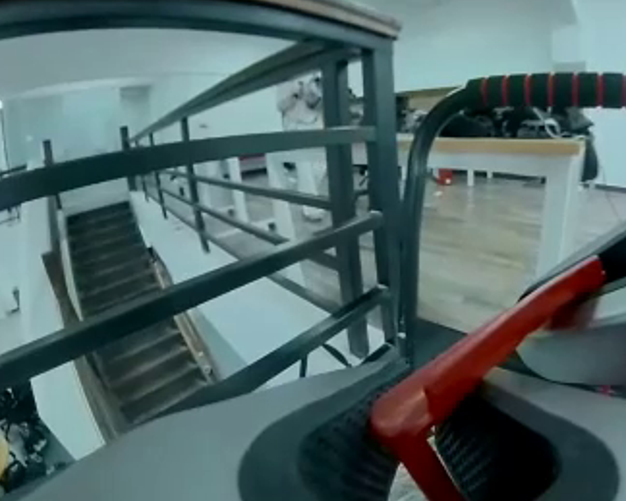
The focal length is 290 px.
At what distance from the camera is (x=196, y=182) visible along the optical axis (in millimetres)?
1873

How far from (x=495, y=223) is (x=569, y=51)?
260.3 centimetres

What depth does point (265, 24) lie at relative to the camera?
36.6 centimetres

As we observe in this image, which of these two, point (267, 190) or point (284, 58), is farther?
point (267, 190)

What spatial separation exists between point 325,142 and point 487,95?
0.285 m

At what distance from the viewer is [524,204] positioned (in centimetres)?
243.5

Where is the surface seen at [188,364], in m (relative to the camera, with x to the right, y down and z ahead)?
(-1.800, 1.589, 4.224)

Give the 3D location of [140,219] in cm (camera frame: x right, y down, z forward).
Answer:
(-281.4, -43.5, 479.3)

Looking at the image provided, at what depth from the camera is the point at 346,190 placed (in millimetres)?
723

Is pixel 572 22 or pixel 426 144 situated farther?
pixel 572 22

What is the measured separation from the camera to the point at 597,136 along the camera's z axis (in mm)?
2363

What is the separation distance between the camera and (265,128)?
20.323 feet

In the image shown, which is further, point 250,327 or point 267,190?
point 250,327

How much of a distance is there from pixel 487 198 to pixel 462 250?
5.079ft

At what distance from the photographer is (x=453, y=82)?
372.8 centimetres

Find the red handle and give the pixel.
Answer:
(464,366)

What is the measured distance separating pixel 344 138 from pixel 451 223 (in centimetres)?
204.0

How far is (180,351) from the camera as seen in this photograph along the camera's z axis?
4.273m
